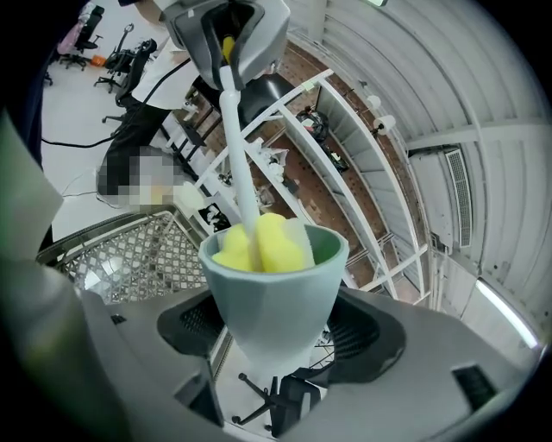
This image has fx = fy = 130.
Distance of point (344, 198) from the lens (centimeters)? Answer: 117.7 centimeters.
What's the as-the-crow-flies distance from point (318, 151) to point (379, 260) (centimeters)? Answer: 116.4 centimeters.
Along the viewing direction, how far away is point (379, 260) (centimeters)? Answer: 106.2 centimeters.
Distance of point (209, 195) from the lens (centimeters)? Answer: 178.3 centimeters.
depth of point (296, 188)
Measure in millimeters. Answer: 1248 millimeters.
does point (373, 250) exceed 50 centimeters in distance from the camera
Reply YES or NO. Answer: YES.
